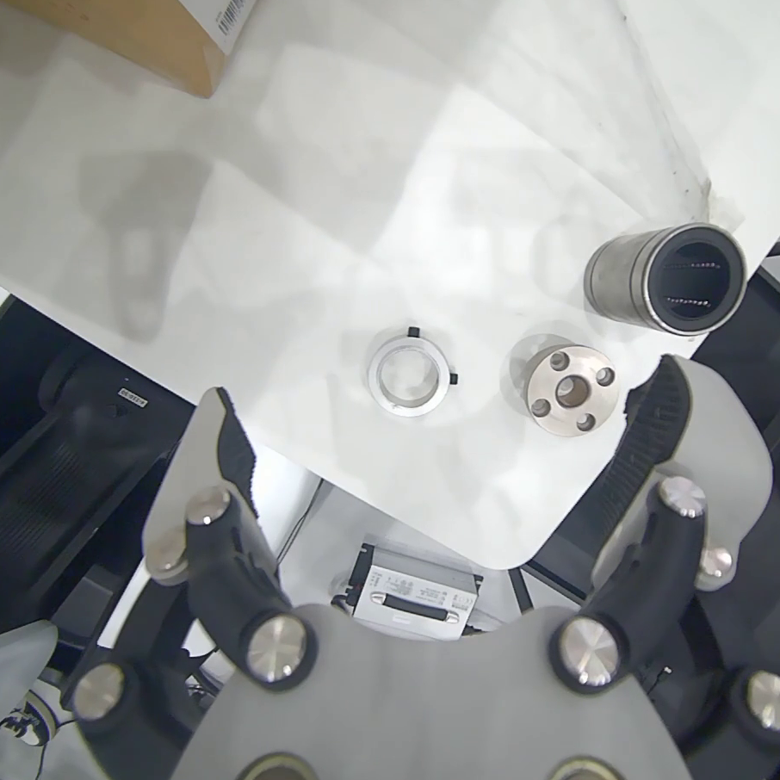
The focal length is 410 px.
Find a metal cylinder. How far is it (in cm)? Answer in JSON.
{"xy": [627, 273], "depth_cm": 19.8}
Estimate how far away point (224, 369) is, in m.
0.252
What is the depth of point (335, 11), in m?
0.214
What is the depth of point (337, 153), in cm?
23.0
